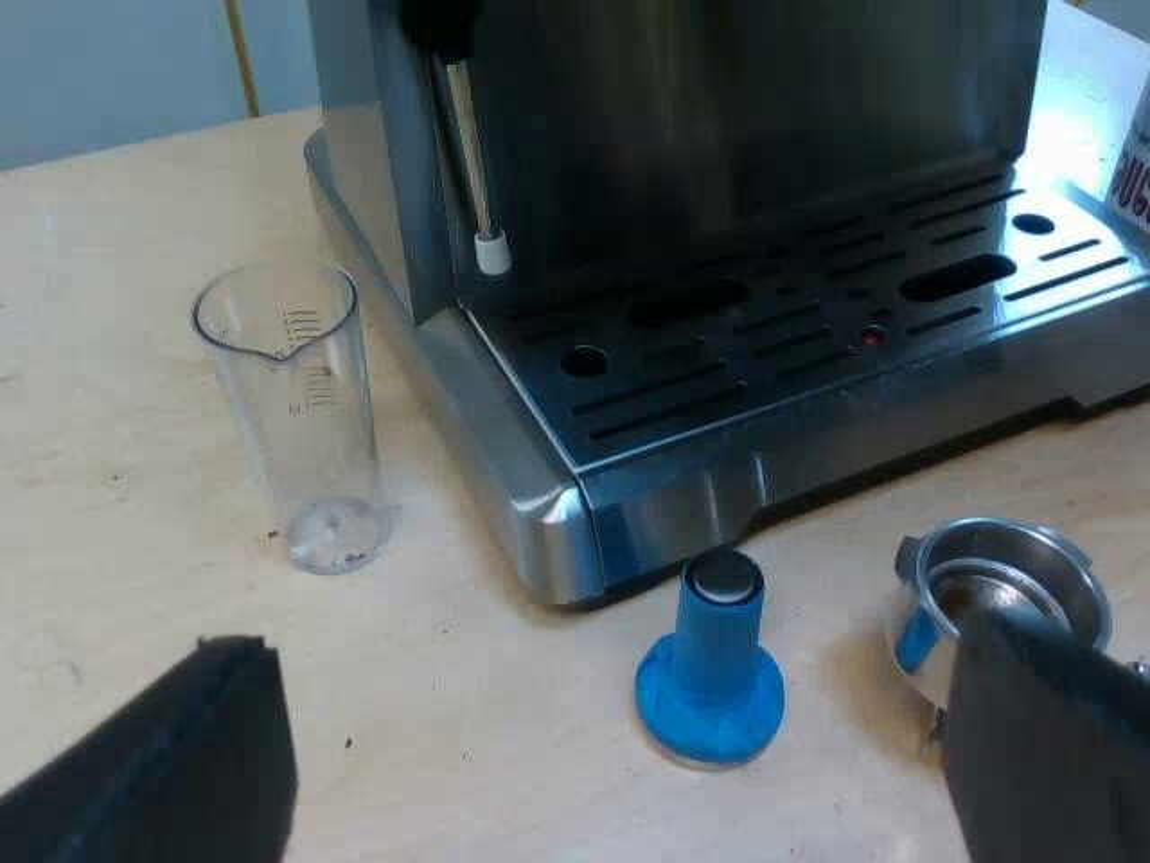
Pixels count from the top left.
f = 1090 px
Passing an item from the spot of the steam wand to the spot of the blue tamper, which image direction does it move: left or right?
right

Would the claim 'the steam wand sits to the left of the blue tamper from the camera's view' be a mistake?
no

